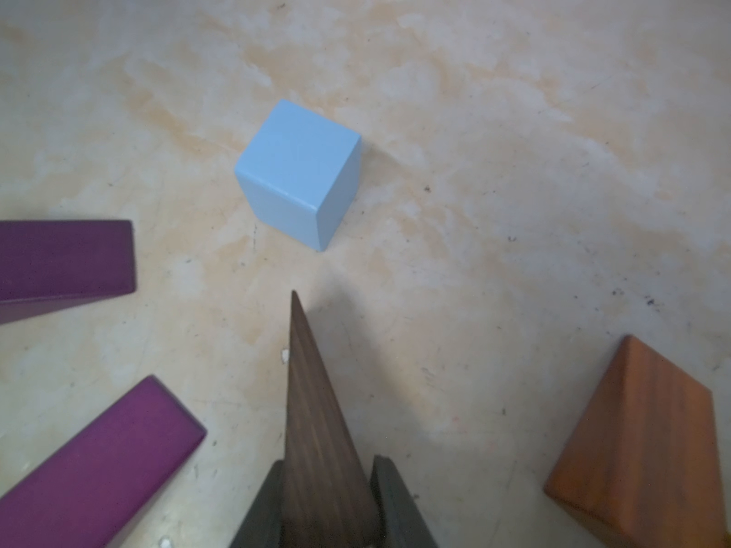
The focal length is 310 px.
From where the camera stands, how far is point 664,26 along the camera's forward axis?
162 mm

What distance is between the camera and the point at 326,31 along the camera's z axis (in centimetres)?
15.2

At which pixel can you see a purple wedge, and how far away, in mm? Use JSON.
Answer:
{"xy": [21, 271], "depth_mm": 88}

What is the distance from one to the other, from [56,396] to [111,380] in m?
0.020

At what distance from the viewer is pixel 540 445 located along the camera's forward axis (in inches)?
3.96

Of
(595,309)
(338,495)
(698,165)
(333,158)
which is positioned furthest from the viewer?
(698,165)

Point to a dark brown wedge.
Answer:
[312,403]

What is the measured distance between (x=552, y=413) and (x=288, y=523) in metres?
0.088

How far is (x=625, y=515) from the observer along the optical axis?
0.081 meters

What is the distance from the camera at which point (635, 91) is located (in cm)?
14.9

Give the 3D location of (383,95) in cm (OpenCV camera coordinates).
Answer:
(0.7, -7.3, 14.2)

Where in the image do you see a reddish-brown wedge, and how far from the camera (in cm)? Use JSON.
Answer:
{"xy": [643, 445], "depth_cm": 9.1}

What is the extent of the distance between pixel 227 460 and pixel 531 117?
17.1 centimetres

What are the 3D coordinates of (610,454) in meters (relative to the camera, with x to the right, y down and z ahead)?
(0.067, 0.046, 0.089)

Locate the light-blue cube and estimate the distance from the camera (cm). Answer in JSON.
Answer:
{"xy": [299, 172], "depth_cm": 9.3}

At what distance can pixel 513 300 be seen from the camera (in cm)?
11.6

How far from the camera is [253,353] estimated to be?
0.337ft

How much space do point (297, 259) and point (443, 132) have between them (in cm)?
8.0

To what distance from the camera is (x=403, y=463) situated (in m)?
0.095

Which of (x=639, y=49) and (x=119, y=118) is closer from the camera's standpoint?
(x=119, y=118)

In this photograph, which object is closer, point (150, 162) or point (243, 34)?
point (150, 162)
